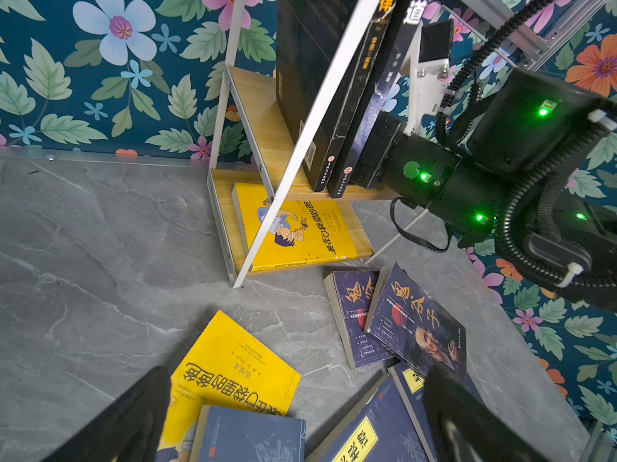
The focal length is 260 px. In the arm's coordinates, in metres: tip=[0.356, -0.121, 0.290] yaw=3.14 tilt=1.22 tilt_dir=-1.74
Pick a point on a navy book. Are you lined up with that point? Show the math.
Navy book: at (237, 435)
Spot straight below the gripper: (201, 442)
Offset right in the picture ≈ 0.037 m
Offset up in the picture ≈ 0.007 m
Picture right, in the arm's axes = (cos(yaw), sin(yaw)) = (cos(3.14), sin(3.14)) = (-1.000, 0.002)
Picture up, in the arm's axes = (-sin(yaw), cos(yaw)) = (-0.002, -1.000)
Move = offset right × picture right + offset up × picture up = 0.037 × (-1.000, 0.002) + 0.007 × (-0.002, -1.000) = (-0.037, -0.007) m
New position = tip + move = (0.356, -0.121) + (-0.037, -0.007) = (0.319, -0.128) m
Distance to move = √((-0.037)² + (-0.007)²) = 0.038 m
Lined up (within 0.02 m)? 0.038 ≥ 0.02, so no
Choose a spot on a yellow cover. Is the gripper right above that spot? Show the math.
Yellow cover: at (230, 372)
Spot straight below the gripper: (201, 442)
Offset right in the picture ≈ 0.023 m
Offset up in the picture ≈ 0.067 m
Picture right, in the arm's axes = (cos(yaw), sin(yaw)) = (cos(3.14), sin(3.14)) = (-1.000, 0.002)
Picture up, in the arm's axes = (-sin(yaw), cos(yaw)) = (-0.002, -1.000)
Move = offset right × picture right + offset up × picture up = 0.023 × (-1.000, 0.002) + 0.067 × (-0.002, -1.000) = (-0.023, -0.067) m
New position = tip + move = (0.356, -0.121) + (-0.023, -0.067) = (0.333, -0.188) m
Distance to move = √((-0.023)² + (-0.067)²) = 0.071 m
Lined up (within 0.02 m)? 0.071 ≥ 0.02, so no
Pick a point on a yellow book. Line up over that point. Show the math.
Yellow book: at (309, 238)
Spot straight below the gripper: (201, 442)
Offset right in the picture ≈ 0.118 m
Offset up in the picture ≈ 0.266 m
Picture right, in the arm's axes = (cos(yaw), sin(yaw)) = (cos(3.14), sin(3.14)) = (-1.000, 0.002)
Picture up, in the arm's axes = (-sin(yaw), cos(yaw)) = (-0.002, -1.000)
Move = offset right × picture right + offset up × picture up = 0.118 × (-1.000, 0.002) + 0.266 × (-0.002, -1.000) = (-0.119, -0.266) m
New position = tip + move = (0.356, -0.121) + (-0.119, -0.266) = (0.237, -0.387) m
Distance to move = √((-0.119)² + (-0.266)²) = 0.291 m
Lined up already (within 0.02 m)? 0.291 ≥ 0.02, so no
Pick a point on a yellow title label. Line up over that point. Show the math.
Yellow title label: at (361, 446)
Spot straight below the gripper: (201, 442)
Offset right in the picture ≈ 0.208 m
Offset up in the picture ≈ 0.001 m
Picture right, in the arm's axes = (cos(yaw), sin(yaw)) = (cos(3.14), sin(3.14)) = (-1.000, 0.002)
Picture up, in the arm's axes = (-sin(yaw), cos(yaw)) = (-0.002, -1.000)
Move = offset right × picture right + offset up × picture up = 0.208 × (-1.000, 0.002) + 0.001 × (-0.002, -1.000) = (-0.208, -0.001) m
New position = tip + move = (0.356, -0.121) + (-0.208, -0.001) = (0.148, -0.122) m
Distance to move = √((-0.208)² + (-0.001)²) = 0.208 m
Lined up already (within 0.02 m)? 0.208 ≥ 0.02, so no
